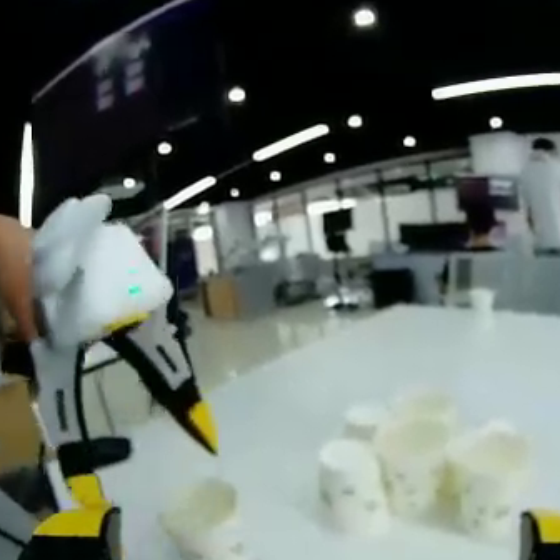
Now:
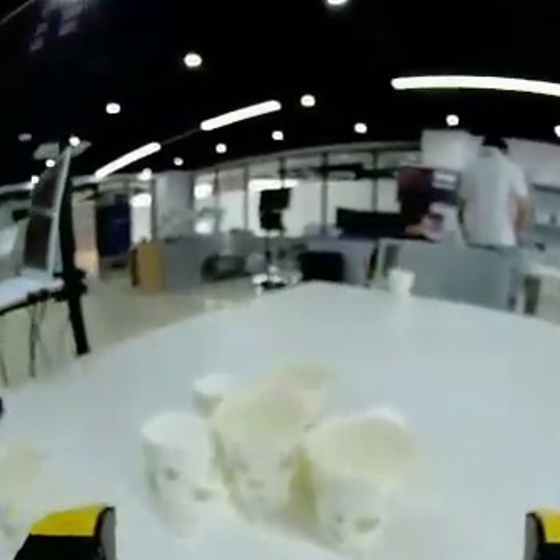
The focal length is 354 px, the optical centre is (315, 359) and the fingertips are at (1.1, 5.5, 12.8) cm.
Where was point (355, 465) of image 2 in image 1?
[488, 469]
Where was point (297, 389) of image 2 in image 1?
[435, 414]
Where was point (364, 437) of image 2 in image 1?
[492, 447]
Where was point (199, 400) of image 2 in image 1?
[351, 428]
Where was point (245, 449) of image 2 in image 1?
[402, 466]
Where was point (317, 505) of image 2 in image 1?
[461, 504]
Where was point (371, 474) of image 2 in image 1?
[506, 473]
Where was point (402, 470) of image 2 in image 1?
[525, 469]
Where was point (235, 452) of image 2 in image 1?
[394, 469]
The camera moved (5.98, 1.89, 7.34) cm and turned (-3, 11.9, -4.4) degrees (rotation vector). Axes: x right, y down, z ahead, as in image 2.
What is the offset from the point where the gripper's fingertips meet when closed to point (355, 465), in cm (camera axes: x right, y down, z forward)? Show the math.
In image 1: (488, 469)
Lens distortion: too large to triangulate
Depth by eye ~ 21.1 cm
Right of the camera ~ 2.5 cm
Down from the camera ~ 6.6 cm
Offset = (right, down, depth) - fingertips = (2.5, 6.6, 21.1) - (1.1, 5.5, 12.8) = (1.4, 1.1, 8.3) cm
Between the fingers? no
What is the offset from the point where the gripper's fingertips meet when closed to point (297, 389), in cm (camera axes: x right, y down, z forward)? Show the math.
In image 1: (435, 414)
Lens distortion: too large to triangulate
Depth by eye ~ 29.7 cm
Right of the camera = (x - centre x) * depth / focal length = (297 - 315) * 29.7 / 354 = -1.5 cm
Down from the camera = (y - centre y) * depth / focal length = (389 - 359) * 29.7 / 354 = 2.5 cm
Offset = (right, down, depth) - fingertips = (-1.5, 2.5, 29.7) - (1.1, 5.5, 12.8) = (-2.6, -3.0, 16.9) cm
Between the fingers? no
